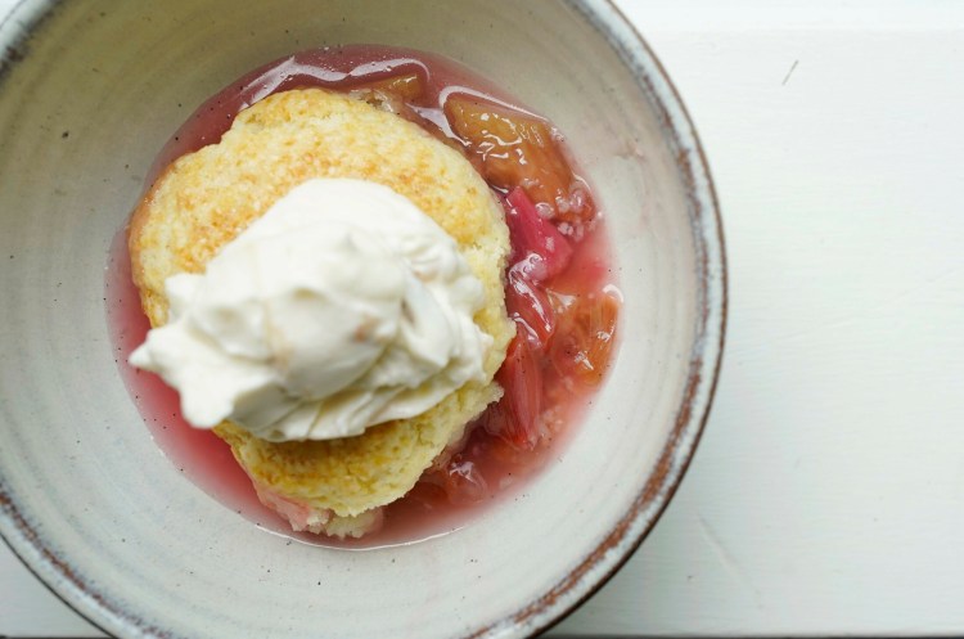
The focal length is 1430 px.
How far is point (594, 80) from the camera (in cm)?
24.8
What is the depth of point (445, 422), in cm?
25.9
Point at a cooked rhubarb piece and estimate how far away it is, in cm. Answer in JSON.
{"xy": [519, 154], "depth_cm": 27.5}
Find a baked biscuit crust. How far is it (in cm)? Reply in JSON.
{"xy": [248, 193], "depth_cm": 25.3}
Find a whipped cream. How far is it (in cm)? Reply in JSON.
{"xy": [323, 318], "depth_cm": 21.8}
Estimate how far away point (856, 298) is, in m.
0.279
